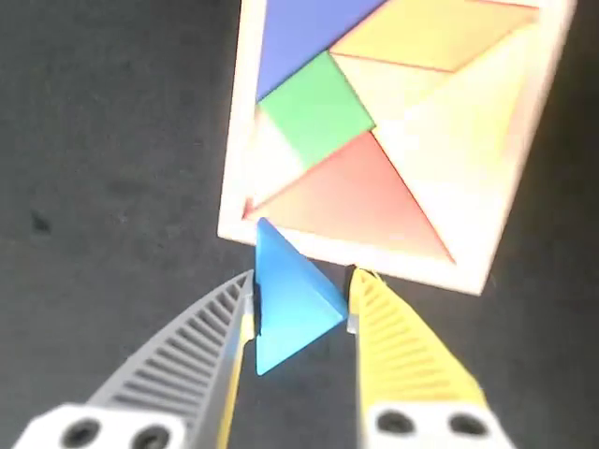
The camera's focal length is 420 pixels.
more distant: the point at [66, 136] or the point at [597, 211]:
the point at [66, 136]
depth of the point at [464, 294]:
0.19 m
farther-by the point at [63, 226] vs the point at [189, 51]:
0.04 m
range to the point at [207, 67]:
0.18 m
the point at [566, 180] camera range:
0.17 m
